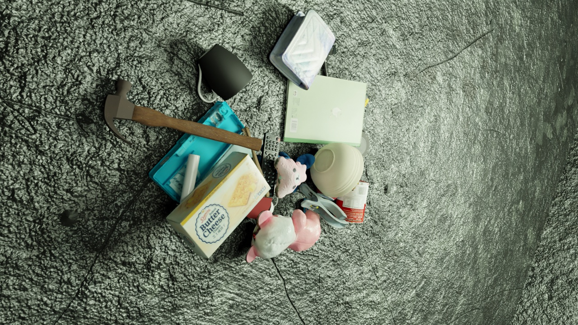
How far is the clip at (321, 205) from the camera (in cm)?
108.1
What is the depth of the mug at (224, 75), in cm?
88.2
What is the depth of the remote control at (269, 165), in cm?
97.5
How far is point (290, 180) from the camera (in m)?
0.956
